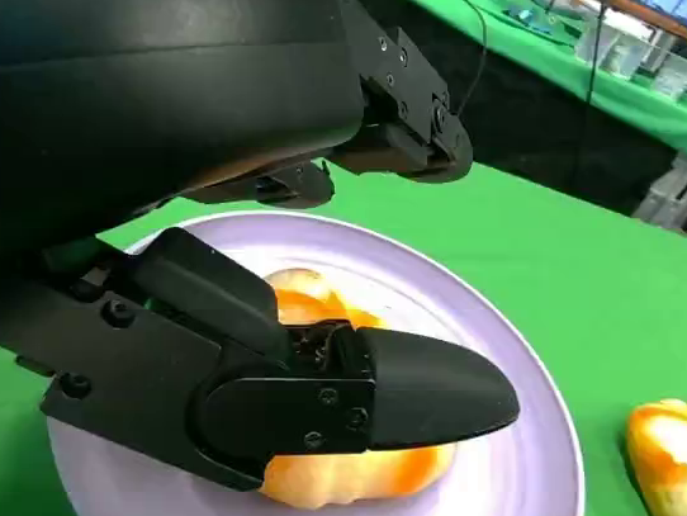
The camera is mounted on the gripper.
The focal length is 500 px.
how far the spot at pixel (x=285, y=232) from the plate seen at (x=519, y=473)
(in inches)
Approx. 6 in
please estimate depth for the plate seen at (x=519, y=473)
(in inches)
Approx. 8 in
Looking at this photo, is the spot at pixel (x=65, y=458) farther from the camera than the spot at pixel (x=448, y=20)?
No
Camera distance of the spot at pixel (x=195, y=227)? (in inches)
Approx. 9 in
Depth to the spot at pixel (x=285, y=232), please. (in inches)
Approx. 10 in
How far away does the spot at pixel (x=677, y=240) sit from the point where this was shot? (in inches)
Approx. 20 in
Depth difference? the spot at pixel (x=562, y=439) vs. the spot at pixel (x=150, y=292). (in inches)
Approx. 4 in
